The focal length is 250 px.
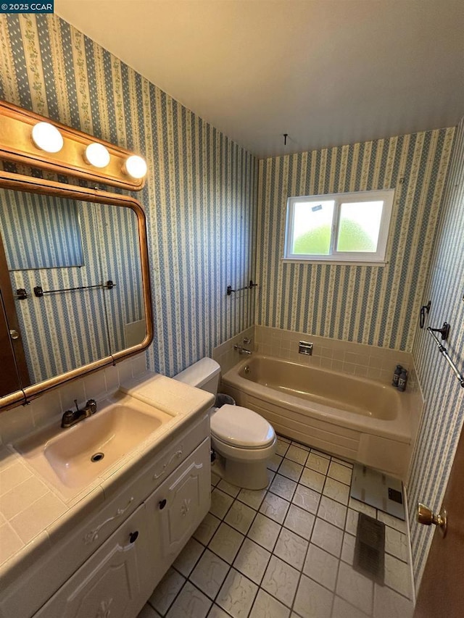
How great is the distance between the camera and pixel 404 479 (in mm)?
1781

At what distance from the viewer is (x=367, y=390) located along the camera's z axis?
92.3 inches

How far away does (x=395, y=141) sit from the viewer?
1949 millimetres

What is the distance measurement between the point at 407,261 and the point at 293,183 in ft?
4.02

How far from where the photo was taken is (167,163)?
1514mm

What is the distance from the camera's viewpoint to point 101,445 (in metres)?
1.17

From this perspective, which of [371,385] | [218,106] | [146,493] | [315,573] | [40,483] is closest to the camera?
[40,483]

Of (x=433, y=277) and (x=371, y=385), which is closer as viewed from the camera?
(x=433, y=277)

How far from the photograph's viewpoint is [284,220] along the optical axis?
2492mm

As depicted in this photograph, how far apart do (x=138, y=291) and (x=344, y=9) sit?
1.47 meters

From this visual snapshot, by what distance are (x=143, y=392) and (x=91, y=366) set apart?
289mm

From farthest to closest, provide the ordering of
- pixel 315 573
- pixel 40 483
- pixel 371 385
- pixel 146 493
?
pixel 371 385 → pixel 315 573 → pixel 146 493 → pixel 40 483

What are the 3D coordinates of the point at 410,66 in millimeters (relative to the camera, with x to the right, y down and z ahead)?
(841, -1143, 1179)

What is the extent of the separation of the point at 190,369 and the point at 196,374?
78mm

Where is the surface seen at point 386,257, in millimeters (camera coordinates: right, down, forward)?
(1324, -440, 2143)

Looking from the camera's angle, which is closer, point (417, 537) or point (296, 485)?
point (417, 537)

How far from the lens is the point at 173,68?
1.24 metres

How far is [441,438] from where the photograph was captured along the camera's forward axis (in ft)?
3.85

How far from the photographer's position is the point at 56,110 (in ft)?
3.33

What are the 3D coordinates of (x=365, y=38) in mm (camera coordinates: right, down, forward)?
(549, -1114, 1029)

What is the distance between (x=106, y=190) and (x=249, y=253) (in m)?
1.56

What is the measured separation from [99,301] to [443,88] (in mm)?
2113

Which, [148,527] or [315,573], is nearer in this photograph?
[148,527]
